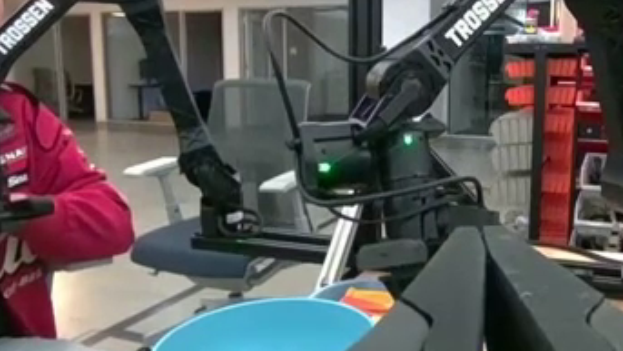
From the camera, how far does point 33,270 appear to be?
2.530 feet

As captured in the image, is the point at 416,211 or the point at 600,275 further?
the point at 600,275

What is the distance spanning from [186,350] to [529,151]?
2.46 metres

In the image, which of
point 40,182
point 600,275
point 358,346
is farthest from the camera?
point 40,182

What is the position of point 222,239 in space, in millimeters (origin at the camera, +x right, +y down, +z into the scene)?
(-123, 91, 893)

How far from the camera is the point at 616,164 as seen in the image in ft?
2.05

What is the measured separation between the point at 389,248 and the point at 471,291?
436 millimetres

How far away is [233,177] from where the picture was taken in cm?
89.2

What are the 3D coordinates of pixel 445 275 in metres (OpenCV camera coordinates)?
(0.019, 0.014, 0.080)

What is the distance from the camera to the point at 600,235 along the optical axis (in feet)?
7.01

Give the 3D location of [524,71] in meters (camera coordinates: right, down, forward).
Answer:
(0.993, -0.484, 2.599)

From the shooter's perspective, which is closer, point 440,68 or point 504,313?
point 504,313

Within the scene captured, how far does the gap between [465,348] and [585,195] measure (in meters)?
2.42

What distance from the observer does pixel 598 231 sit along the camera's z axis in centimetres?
213.7

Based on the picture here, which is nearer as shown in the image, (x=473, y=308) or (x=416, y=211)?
(x=473, y=308)

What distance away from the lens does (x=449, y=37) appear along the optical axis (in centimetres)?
55.5

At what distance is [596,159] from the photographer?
2194mm

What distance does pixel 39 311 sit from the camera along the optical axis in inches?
31.09

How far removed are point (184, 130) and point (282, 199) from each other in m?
1.24

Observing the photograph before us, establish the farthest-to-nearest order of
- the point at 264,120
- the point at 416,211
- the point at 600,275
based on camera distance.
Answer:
the point at 264,120, the point at 600,275, the point at 416,211

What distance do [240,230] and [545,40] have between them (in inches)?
78.14

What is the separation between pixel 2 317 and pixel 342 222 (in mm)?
398

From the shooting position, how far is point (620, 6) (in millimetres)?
563
